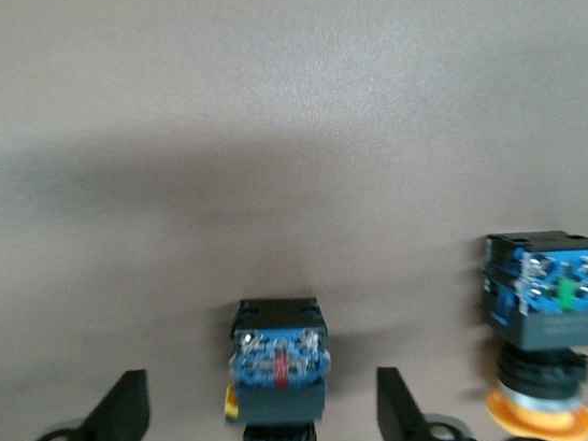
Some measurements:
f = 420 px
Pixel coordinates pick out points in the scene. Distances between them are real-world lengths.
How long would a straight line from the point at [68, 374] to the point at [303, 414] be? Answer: 10.0 cm
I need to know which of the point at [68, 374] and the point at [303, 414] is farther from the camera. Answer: the point at [68, 374]
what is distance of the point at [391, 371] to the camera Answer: 14.4 cm
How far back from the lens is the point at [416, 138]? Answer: 15.6 cm
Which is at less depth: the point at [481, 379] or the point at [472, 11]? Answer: the point at [472, 11]
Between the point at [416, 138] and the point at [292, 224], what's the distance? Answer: 5.6 cm
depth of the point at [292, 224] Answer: 16.0 cm
